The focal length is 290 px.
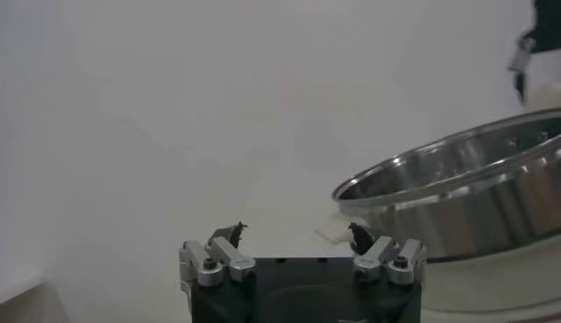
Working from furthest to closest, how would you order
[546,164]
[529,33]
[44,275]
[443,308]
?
[44,275] → [529,33] → [443,308] → [546,164]

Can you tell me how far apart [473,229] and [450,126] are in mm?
577

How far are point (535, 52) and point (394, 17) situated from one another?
1.109ft

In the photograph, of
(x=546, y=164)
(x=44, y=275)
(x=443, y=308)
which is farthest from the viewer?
(x=44, y=275)

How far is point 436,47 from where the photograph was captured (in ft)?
2.442

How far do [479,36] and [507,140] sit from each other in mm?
514

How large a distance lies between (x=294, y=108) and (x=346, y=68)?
168mm

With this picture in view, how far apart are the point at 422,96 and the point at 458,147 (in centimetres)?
32.2

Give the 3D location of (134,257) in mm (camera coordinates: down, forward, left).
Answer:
(205, 647, 329)

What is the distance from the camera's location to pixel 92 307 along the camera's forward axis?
0.636 meters

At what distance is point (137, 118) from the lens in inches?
25.29

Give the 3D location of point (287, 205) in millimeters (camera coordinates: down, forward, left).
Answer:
(93, 682, -15)

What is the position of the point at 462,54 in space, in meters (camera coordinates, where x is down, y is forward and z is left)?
(-0.292, 0.753, -0.478)

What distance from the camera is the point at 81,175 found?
24.84 inches

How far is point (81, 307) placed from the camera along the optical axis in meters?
0.633

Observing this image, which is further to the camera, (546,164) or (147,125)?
(147,125)

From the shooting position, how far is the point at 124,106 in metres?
0.638

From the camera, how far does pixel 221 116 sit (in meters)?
0.666

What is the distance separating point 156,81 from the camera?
0.646m

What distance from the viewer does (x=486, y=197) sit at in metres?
0.241

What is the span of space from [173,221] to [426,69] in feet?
2.378

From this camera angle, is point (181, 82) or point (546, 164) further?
point (181, 82)

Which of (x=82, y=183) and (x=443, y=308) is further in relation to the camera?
(x=82, y=183)
